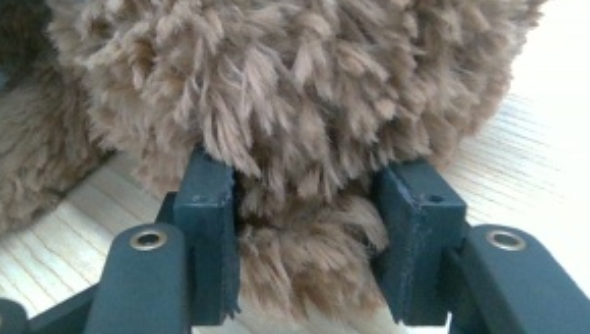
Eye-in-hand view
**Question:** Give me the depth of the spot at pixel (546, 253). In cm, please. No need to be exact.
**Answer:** 7cm from the camera.

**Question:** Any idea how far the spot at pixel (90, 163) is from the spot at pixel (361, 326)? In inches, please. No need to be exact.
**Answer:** ~5in

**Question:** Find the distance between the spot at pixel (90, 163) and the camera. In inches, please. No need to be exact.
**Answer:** It's about 7in away.

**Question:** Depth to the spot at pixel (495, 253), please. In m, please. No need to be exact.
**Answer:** That's 0.07m.

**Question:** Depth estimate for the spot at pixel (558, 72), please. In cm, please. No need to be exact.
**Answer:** It's 16cm away.

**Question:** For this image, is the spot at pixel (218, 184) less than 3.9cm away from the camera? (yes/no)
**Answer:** no

